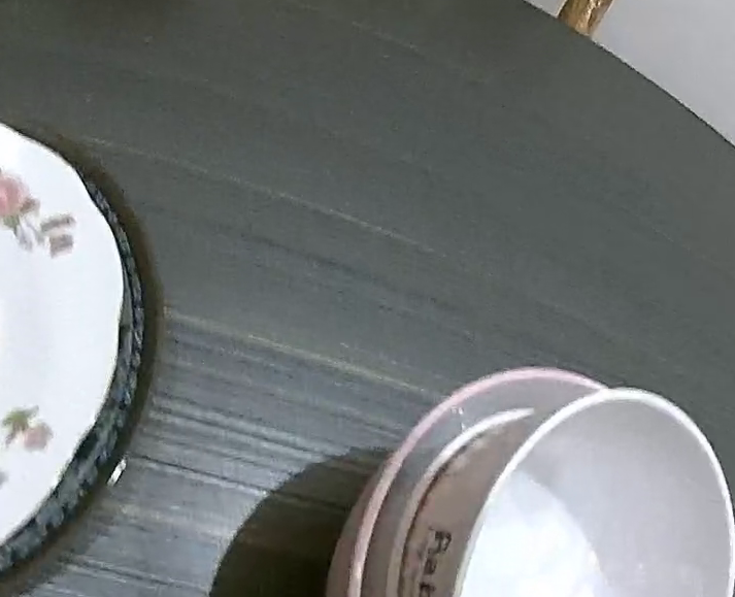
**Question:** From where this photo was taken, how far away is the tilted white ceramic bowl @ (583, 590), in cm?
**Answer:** about 15.0 centimeters

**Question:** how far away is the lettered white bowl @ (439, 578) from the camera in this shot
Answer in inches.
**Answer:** about 4.8 inches

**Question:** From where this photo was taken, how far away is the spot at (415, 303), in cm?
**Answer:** about 28.3 centimeters

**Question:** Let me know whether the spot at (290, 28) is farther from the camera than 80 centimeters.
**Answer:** no

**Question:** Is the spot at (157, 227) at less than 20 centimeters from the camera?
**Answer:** no

